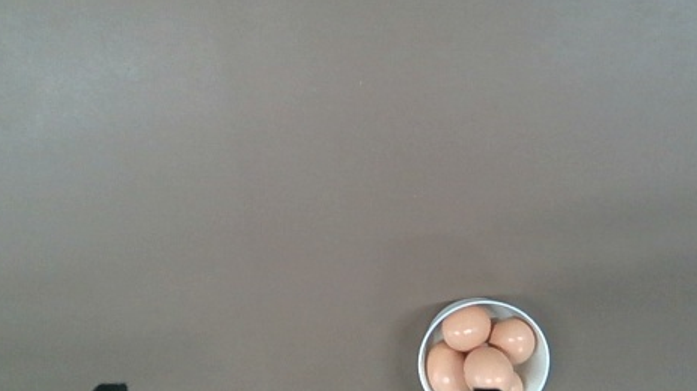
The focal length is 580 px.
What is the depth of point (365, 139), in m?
0.55
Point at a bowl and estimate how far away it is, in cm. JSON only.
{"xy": [536, 370], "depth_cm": 53.7}
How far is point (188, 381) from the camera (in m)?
0.59
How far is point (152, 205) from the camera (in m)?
0.56
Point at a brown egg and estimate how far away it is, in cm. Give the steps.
Location: (465, 330)
Endpoints: (444, 340), (490, 317)
Size in pixels = √((490 - 444)² + (340 - 317)²) = 51 px
True size ≈ 4.7 cm
Distance = focal length · true size / size in pixels = 580 · 4.7 / 51 = 53.5 cm
